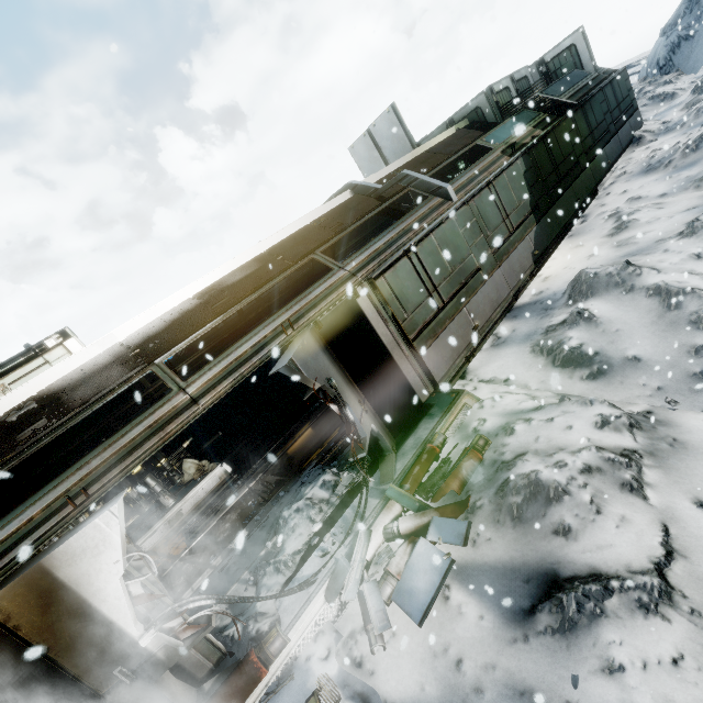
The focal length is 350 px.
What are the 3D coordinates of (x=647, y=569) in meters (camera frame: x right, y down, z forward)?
(2.59, 1.91, 3.08)

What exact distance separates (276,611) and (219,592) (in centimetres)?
231

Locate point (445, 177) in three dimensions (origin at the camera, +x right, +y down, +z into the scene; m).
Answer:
(3.95, -7.31, 14.77)

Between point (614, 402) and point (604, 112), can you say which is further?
point (604, 112)

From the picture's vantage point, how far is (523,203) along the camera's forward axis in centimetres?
959

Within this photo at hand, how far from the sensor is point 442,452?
5.95 meters

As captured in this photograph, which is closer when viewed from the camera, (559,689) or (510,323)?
(559,689)

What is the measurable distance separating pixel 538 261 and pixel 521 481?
7.54 meters

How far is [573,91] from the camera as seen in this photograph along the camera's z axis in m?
11.4

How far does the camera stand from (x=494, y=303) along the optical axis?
8484mm

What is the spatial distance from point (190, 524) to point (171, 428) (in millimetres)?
6447

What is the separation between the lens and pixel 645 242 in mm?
7887

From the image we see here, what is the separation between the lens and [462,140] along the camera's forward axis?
40.2 ft

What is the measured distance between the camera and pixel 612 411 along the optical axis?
451cm

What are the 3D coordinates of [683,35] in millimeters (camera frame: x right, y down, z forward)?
(21329, -20271, 22562)

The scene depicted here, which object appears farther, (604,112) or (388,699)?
(604,112)

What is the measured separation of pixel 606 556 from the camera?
337 cm

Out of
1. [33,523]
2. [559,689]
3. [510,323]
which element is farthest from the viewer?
[510,323]

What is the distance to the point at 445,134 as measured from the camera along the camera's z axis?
12930 mm

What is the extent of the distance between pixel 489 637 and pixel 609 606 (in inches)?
47.0

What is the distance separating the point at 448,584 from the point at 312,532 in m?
2.43

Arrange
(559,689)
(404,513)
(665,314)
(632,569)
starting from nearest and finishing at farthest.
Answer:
(559,689), (632,569), (404,513), (665,314)

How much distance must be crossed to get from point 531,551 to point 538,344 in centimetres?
421
